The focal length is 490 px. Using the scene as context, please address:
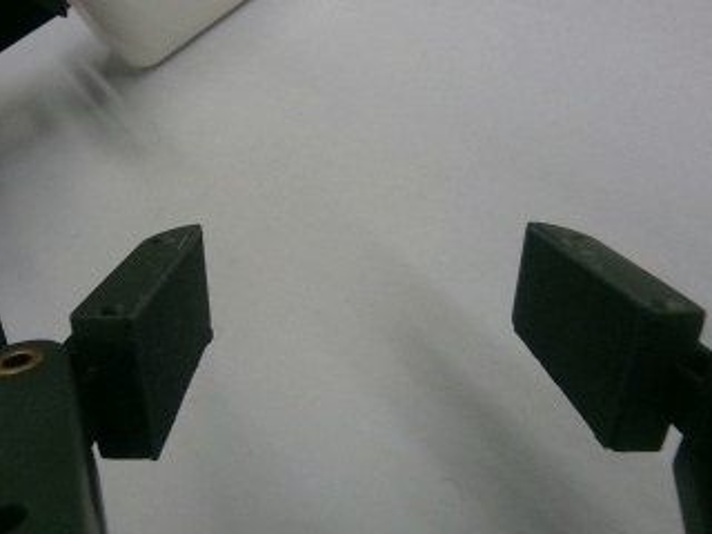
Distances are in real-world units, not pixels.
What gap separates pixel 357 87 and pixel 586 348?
8.08 inches

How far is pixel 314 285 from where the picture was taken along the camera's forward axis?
0.187m

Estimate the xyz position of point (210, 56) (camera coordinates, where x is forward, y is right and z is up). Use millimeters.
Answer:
(326, -100, 145)

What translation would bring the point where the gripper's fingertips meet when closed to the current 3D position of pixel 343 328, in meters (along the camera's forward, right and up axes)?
(0.060, -0.007, -0.015)

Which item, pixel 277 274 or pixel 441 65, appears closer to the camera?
pixel 277 274

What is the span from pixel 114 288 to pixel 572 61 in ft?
0.718

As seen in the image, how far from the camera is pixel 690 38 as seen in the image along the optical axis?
207 mm

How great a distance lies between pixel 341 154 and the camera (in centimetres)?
22.7

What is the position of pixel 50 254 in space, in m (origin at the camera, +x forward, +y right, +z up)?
(0.250, -0.164, 0.007)

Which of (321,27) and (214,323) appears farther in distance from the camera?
(321,27)

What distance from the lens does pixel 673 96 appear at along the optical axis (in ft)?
0.629

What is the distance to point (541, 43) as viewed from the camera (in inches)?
9.15

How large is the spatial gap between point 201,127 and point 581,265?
0.804ft

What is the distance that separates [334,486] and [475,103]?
0.560 feet

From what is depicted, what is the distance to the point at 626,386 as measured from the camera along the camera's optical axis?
75 mm

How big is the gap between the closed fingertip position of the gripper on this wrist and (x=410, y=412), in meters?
0.054

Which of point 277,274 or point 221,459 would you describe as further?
point 277,274

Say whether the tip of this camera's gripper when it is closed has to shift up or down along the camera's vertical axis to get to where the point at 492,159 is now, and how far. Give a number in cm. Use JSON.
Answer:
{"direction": "up", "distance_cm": 5.0}

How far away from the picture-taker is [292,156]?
23.7 centimetres

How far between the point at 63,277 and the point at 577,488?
236 millimetres

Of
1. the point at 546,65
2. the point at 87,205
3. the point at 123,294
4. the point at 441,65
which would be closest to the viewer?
the point at 123,294

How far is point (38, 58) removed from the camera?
426 mm

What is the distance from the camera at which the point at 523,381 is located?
5.69 inches

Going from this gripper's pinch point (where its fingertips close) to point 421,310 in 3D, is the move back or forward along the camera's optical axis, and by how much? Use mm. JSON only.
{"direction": "forward", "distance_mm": 55}

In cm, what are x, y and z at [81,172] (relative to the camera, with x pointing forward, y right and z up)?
(28.8, -17.0, 5.8)

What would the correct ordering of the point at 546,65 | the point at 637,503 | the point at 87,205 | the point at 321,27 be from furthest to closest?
the point at 321,27 → the point at 87,205 → the point at 546,65 → the point at 637,503

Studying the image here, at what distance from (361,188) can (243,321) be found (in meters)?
0.076
